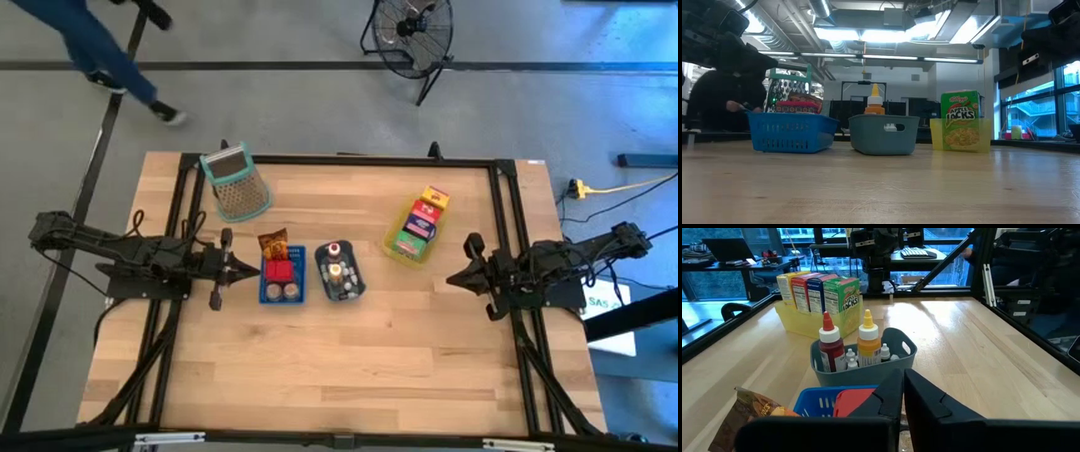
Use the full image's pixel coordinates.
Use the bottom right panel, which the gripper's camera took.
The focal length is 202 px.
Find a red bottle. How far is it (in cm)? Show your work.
Position in the image: (830, 346)
Edges: (819, 343), (841, 339)
Apparent span = sqrt((841 - 819)**2 + (343 - 339)**2) = 22 px
True span ~ 3.2 cm
Distance from the camera = focal length * true span / apparent span = 202 * 3.2 / 22 = 29.4 cm
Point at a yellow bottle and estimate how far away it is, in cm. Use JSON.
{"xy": [867, 340], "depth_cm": 28.3}
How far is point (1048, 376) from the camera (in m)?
0.34
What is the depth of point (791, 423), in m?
0.04
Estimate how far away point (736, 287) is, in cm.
329.2
